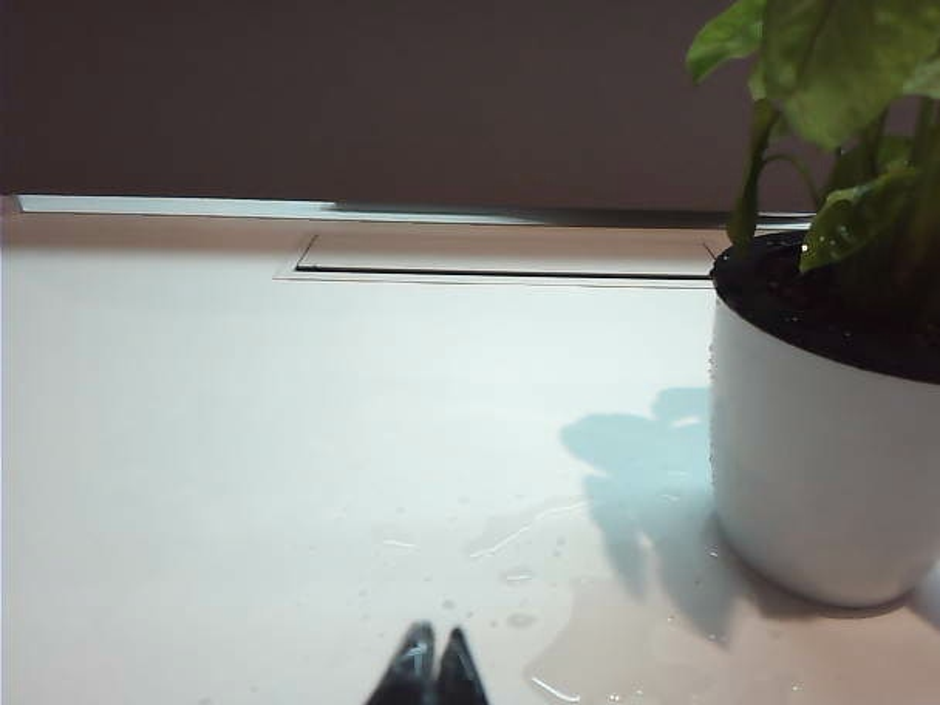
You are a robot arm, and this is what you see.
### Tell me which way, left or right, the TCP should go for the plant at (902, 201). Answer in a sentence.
In the photo, the plant at (902, 201) is found to the right of the gripper.

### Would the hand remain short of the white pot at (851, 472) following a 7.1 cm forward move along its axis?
Yes.

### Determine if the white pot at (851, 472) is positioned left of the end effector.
No.

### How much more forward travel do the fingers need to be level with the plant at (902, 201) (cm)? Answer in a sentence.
Counting only the direction the gripper points, the plant at (902, 201) is ahead of the jaw tips by 16.0 cm.

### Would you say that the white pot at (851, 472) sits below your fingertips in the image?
No.

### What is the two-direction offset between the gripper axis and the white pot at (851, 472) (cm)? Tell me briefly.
Move 12.9 cm to the right and 7.2 cm down.

